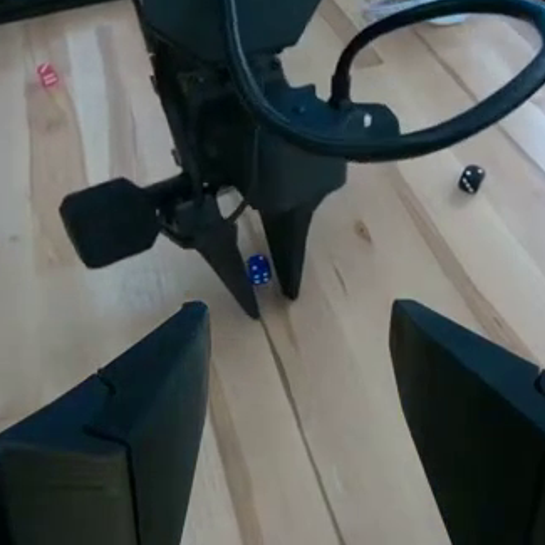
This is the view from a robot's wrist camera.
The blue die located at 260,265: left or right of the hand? left
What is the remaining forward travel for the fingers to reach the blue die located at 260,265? 8.9 inches
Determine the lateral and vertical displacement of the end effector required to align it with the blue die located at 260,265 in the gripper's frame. 0.4 inches to the left and 3.2 inches down
